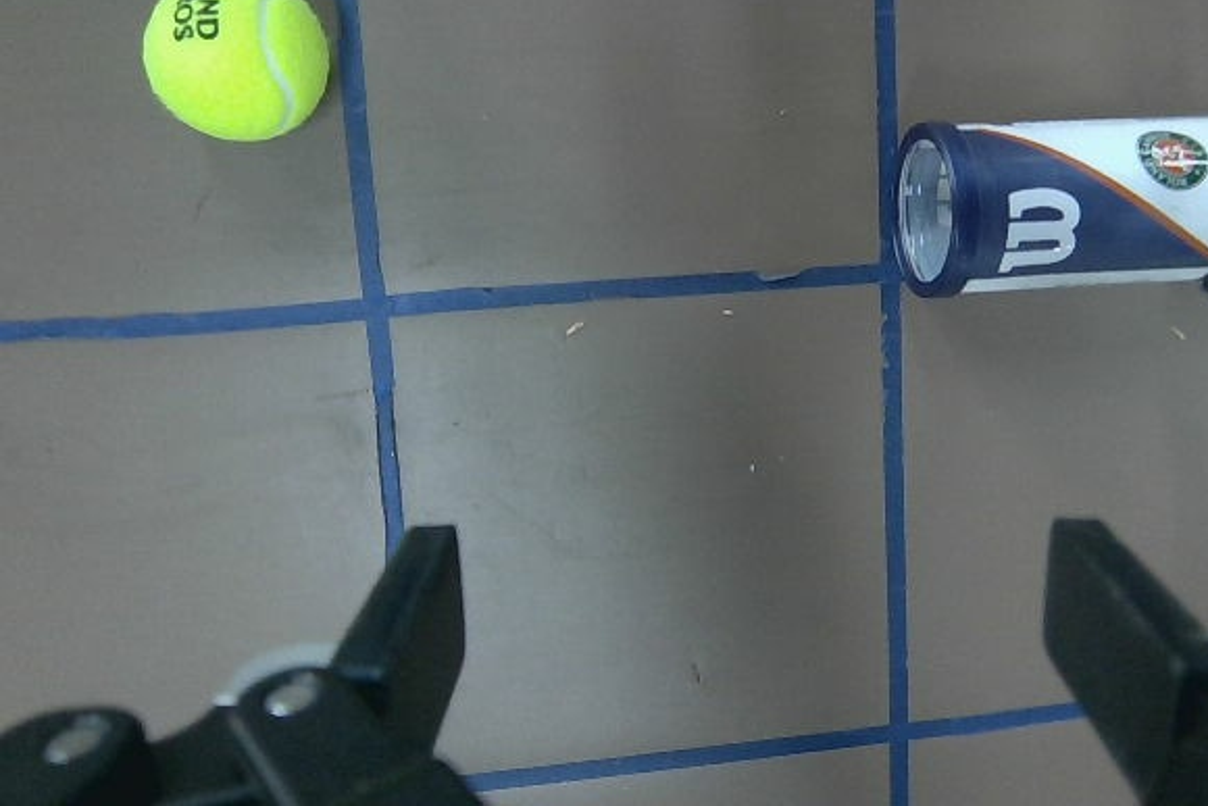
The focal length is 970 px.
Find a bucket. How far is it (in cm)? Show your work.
Position in the image: (1104, 205)
Edge pixels: (1112, 120), (1117, 282)
Span in pixels = √((1117 − 1112)² + (282 − 120)²) = 162 px
True span ≈ 6.7 cm
Depth = focal length × true span ÷ span in pixels = 970 × 6.7 ÷ 162 = 40.1 cm
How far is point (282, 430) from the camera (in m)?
0.435
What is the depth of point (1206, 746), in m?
0.093
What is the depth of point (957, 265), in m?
0.389
